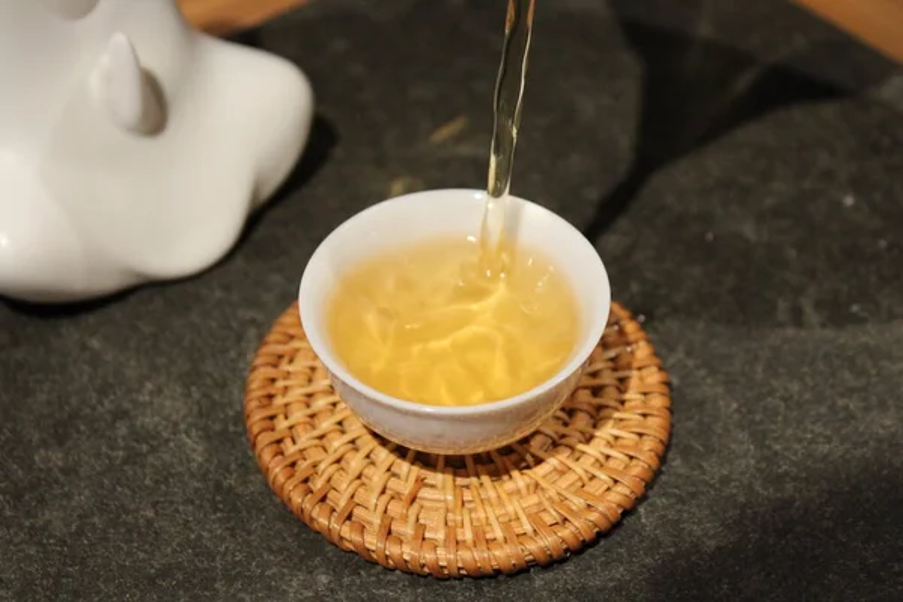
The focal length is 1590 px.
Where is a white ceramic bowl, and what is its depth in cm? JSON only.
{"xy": [431, 226], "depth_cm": 38.9}
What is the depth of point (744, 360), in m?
0.420
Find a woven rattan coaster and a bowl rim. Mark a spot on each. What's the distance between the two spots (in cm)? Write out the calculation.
Woven rattan coaster: pixel (459, 491), depth: about 37.1 cm
Bowl rim: pixel (455, 411), depth: about 33.8 cm
Difference across the image: about 2.1 cm
Depth difference = 37.1 - 33.8 = 3.3 cm
Total distance = sqrt(difference across the image^2 + depth difference^2) = sqrt(2.1^2 + 3.3^2) = 3.9 cm
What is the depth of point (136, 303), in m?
0.437
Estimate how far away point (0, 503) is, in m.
0.386
